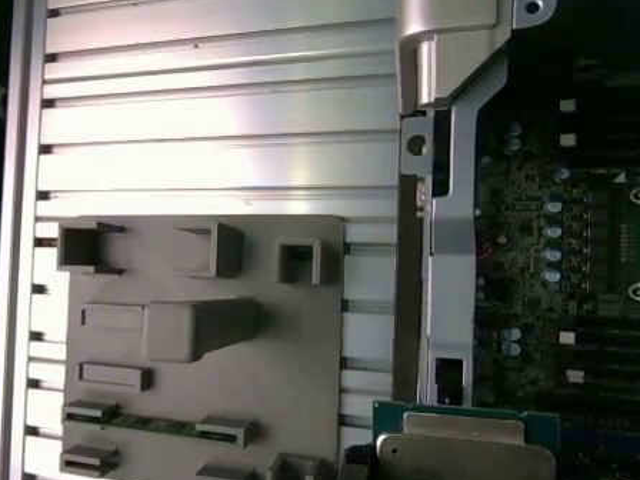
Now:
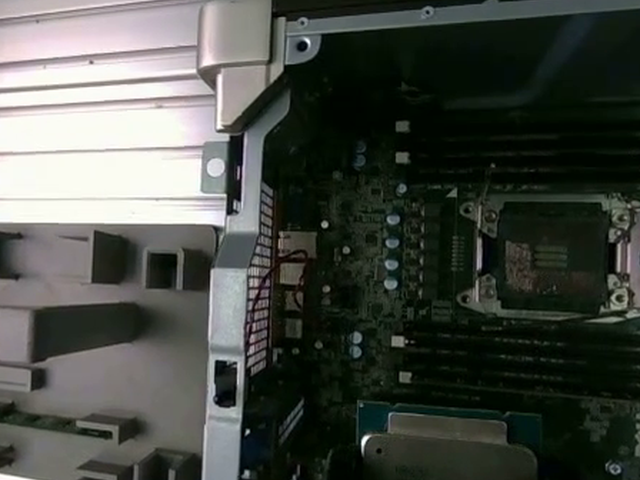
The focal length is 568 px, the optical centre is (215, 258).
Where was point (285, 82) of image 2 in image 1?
[501, 50]
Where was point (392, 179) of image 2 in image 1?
[549, 163]
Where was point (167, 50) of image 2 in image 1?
[285, 31]
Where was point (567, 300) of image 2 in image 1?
out of view
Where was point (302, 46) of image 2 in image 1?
[532, 8]
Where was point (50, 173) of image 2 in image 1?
[155, 163]
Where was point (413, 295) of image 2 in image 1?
[576, 287]
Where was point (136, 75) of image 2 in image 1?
[249, 57]
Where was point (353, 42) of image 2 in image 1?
[584, 3]
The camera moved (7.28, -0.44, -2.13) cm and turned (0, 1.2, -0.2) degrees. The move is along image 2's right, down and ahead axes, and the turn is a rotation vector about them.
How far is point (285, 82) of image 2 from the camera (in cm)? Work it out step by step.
Same point in image 1: (501, 50)
Lens distortion: small
Without the rotation = (501, 50) rotated by (0, -1.2, 0.2) degrees = (487, 53)
Parallax in x = 487 - 285 = 202 px
Pixels from centre = 487 - 215 = 272 px
Depth = (focal length * move right - pixels from centre * move ahead) / parallax = (568 * 7.28 - 272 * (-2.13)) / 202 = (4135.04 - (-579.36)) / 202 = 4714.4 / 202 = 23.3 cm
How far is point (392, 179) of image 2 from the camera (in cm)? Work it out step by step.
Same point in image 1: (549, 163)
Lens distortion: small
Without the rotation = (549, 163) rotated by (0, -1.2, 0.2) degrees = (534, 165)
Parallax in x = 534 - 392 = 142 px
Pixels from centre = 534 - 215 = 319 px
Depth = (focal length * move right - pixels from centre * move ahead) / parallax = (568 * 7.28 - 319 * (-2.13)) / 142 = (4135.04 - (-679.47)) / 142 = 4814.51 / 142 = 33.9 cm
